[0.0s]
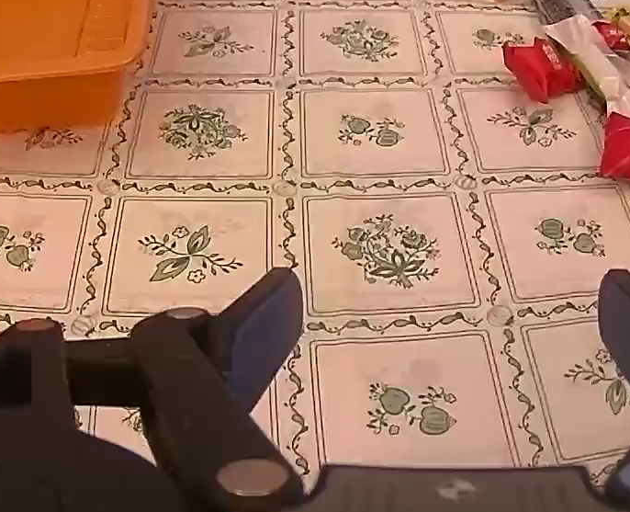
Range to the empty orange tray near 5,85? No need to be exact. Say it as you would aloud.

thirty-four centimetres

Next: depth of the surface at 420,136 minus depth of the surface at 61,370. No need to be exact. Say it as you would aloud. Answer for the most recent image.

thirty-two centimetres

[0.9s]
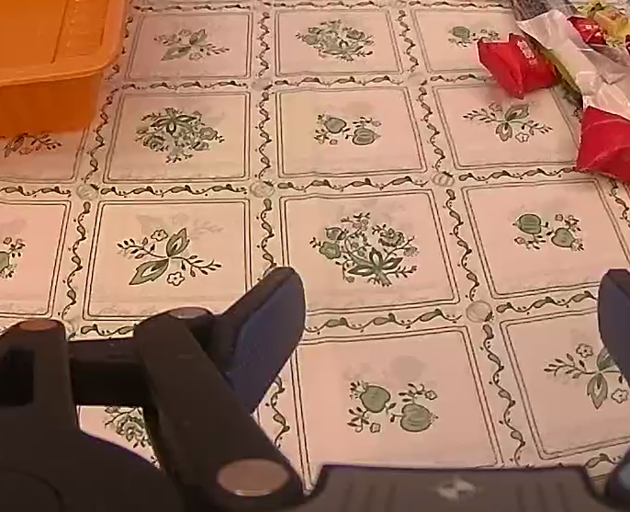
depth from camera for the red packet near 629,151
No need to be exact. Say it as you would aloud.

thirty-six centimetres

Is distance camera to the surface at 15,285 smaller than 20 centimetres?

no

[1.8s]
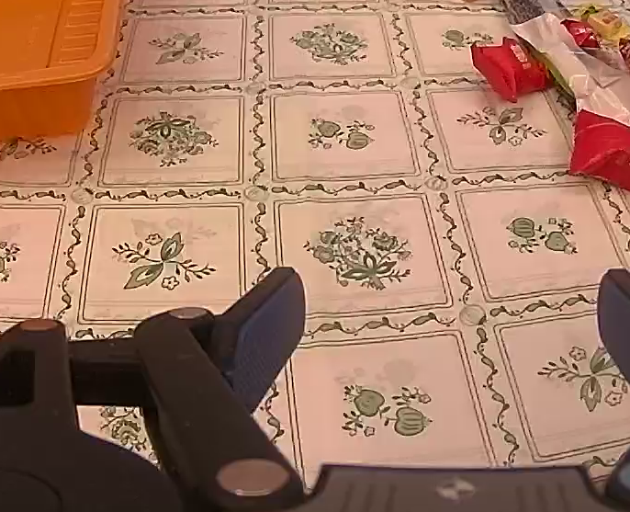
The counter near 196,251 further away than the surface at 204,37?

no

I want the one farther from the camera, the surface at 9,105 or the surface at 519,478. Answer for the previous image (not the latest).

the surface at 9,105

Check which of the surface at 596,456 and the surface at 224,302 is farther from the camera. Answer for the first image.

the surface at 224,302

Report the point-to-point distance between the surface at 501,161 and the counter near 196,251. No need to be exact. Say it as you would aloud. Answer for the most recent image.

nineteen centimetres

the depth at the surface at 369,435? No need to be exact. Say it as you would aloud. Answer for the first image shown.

thirty centimetres

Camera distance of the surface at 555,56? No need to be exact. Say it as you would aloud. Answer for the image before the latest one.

forty-three centimetres

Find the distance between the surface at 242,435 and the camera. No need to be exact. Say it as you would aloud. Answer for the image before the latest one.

eight centimetres

